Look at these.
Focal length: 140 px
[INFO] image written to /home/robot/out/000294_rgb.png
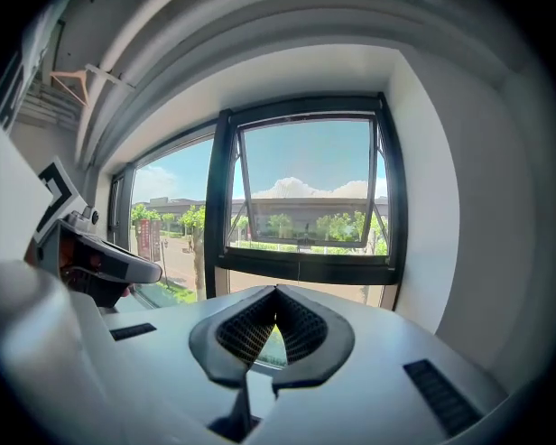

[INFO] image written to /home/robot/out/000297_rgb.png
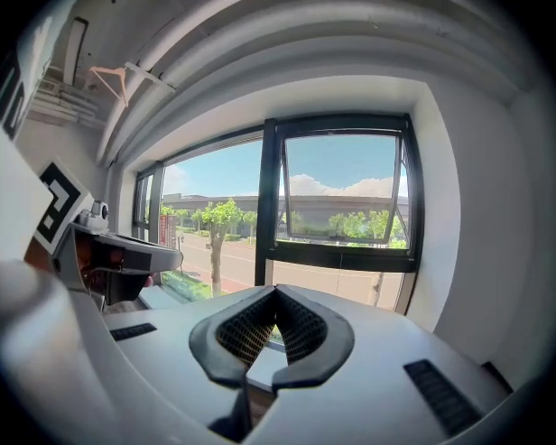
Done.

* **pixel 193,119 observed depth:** 72.1cm
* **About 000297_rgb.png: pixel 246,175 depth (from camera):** 96.9cm
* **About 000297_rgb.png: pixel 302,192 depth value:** 83.9cm
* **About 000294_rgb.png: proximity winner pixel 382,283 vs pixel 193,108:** pixel 382,283
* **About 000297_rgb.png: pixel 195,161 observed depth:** 119.8cm
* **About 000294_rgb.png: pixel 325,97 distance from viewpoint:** 52.9cm
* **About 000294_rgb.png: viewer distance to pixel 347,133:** 59.7cm
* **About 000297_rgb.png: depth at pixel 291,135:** 79.9cm
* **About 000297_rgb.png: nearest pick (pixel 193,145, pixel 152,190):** pixel 193,145
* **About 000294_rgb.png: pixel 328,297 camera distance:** 8.3cm
